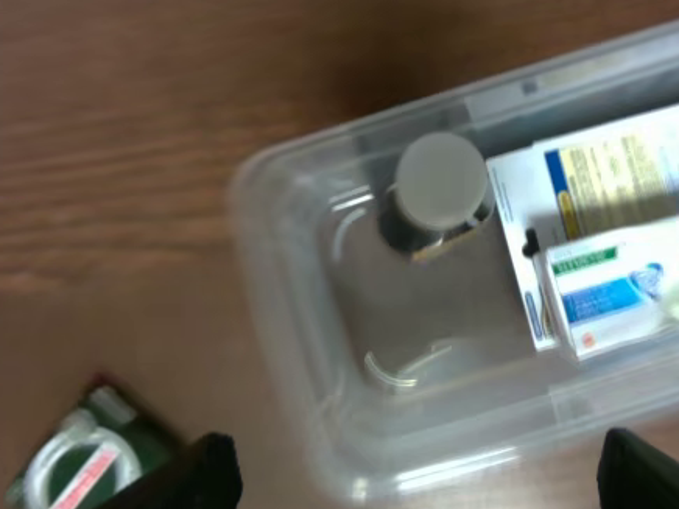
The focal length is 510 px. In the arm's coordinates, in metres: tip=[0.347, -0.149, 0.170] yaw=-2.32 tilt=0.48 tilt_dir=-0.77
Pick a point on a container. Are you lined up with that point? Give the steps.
Container: at (427, 399)
Where the gripper would land: (400, 346)
Offset right in the picture: about 0.015 m
Offset up in the picture: about -0.030 m
Picture right, in the arm's axes = (cos(yaw), sin(yaw)) = (cos(-2.32), sin(-2.32)) = (-0.681, -0.732)
Picture up, in the arm's axes = (-sin(yaw), cos(yaw)) = (0.732, -0.681)
Move = offset right * picture right + offset up * picture up = 0.015 * (-0.681, -0.732) + (-0.030) * (0.732, -0.681) = (-0.032, 0.009) m
New position = tip + move = (0.347, -0.149) + (-0.032, 0.009) = (0.315, -0.140) m
Length of the move = sqrt((-0.032)^2 + 0.009^2) = 0.033 m
Lined up (within 0.02 m)? 0.033 >= 0.02, so no
